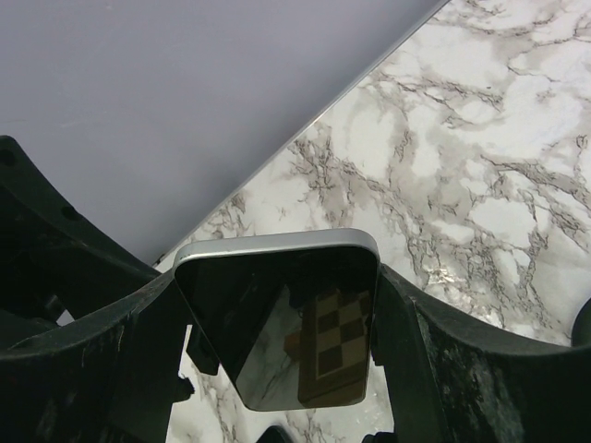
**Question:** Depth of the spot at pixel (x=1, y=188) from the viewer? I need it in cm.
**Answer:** Approximately 14.2 cm.

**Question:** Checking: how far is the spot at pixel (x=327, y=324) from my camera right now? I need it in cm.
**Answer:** Approximately 14.1 cm.

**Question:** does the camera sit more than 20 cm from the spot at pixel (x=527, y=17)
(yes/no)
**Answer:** Yes.

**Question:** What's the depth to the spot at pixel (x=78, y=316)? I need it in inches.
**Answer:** Approximately 7.0 in.

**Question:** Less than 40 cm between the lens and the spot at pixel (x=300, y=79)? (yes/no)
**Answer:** No.

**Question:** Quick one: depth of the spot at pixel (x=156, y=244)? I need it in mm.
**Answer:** Approximately 594 mm.

